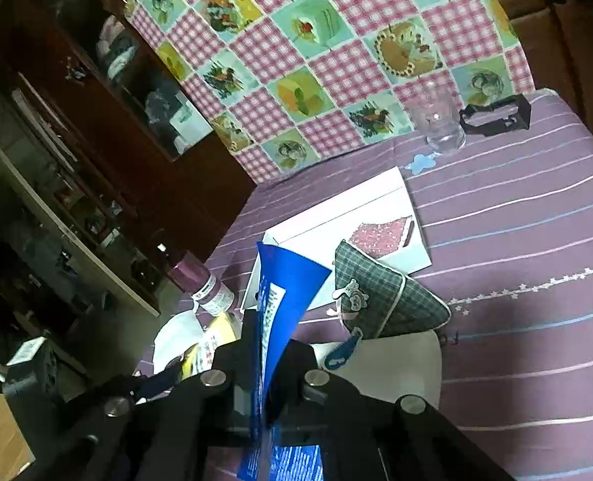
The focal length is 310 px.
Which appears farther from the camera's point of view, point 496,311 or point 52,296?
point 52,296

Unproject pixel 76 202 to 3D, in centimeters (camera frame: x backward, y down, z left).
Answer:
(-209.1, -32.4, 182.2)

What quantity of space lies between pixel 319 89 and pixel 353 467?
0.65 metres

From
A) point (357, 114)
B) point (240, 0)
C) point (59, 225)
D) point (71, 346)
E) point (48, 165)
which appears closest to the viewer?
point (240, 0)

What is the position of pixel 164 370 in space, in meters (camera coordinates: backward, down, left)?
(-0.242, 0.119, 0.116)

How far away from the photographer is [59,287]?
9.123 ft

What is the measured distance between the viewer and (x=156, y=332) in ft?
6.62

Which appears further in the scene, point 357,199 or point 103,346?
point 103,346

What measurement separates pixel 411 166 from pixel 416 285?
0.31m

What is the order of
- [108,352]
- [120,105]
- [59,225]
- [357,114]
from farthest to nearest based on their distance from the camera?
1. [108,352]
2. [59,225]
3. [120,105]
4. [357,114]

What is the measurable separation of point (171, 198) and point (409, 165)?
942 mm

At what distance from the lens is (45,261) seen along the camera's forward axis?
262.1 cm

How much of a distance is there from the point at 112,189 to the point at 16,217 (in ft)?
7.85

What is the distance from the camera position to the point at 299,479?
0.22 m

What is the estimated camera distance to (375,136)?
65.3 cm

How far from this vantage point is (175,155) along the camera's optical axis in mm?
977

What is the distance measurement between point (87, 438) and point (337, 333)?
0.33 meters

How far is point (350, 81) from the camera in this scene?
55.0 centimetres

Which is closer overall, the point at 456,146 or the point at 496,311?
the point at 496,311

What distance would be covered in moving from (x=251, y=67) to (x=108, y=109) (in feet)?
2.15

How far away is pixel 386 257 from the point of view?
0.34 metres

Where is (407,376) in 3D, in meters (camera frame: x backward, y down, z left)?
(-0.201, 0.099, -0.084)

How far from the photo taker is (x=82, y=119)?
3.177ft
